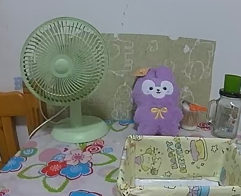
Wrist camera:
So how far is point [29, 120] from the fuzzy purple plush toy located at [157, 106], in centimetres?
44.4 cm
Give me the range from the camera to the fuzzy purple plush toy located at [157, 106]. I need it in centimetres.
63.3 cm
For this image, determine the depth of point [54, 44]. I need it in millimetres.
512 mm
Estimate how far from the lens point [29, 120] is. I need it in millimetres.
764 mm
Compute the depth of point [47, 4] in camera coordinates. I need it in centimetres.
70.6 cm
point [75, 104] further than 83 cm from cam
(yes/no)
No
